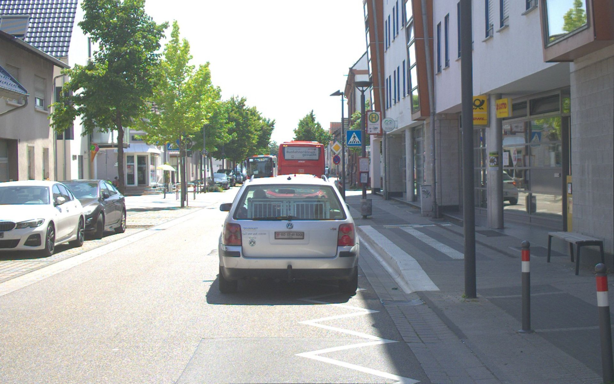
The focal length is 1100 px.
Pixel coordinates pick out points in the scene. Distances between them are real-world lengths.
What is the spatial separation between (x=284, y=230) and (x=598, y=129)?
5603 mm

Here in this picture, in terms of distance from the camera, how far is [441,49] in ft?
110

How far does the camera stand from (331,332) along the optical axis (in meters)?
10.5

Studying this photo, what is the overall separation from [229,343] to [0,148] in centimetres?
2625

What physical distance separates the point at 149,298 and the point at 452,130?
21.2 meters

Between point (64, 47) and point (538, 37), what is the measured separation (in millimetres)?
31653

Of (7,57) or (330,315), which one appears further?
(7,57)

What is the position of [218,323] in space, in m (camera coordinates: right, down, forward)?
(-0.88, 1.35, 11.06)

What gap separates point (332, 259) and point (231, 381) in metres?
4.66

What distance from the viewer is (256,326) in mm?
10854

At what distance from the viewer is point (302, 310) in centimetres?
1210

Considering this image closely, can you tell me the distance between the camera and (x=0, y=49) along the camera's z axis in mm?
35261

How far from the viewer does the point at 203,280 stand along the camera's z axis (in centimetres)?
1547

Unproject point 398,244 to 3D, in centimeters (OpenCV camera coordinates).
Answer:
(177, 106, 2064)

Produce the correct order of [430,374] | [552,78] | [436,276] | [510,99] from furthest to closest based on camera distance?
[510,99], [552,78], [436,276], [430,374]

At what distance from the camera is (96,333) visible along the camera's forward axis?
10508 millimetres

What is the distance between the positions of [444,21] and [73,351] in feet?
83.9

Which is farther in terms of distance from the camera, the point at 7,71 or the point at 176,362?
the point at 7,71

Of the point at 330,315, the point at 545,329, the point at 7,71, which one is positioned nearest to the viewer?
the point at 545,329

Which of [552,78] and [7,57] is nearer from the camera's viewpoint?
[552,78]

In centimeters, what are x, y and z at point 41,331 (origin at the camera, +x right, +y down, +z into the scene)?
(-259, 140, 1077)

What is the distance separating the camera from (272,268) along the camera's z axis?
12.5 metres

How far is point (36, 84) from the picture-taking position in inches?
1569
